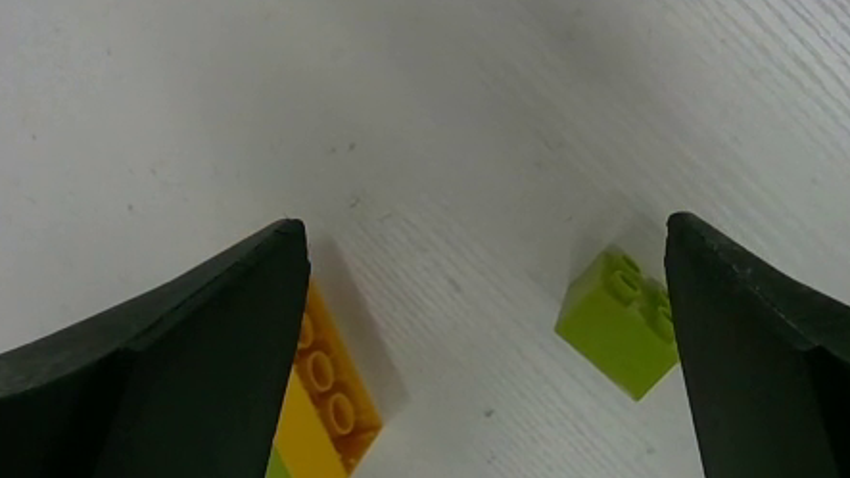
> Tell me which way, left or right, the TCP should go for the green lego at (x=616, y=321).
right
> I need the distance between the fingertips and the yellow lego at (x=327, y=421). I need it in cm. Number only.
13
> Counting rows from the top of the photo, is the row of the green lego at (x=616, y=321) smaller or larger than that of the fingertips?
larger
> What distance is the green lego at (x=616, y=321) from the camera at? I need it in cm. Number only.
21
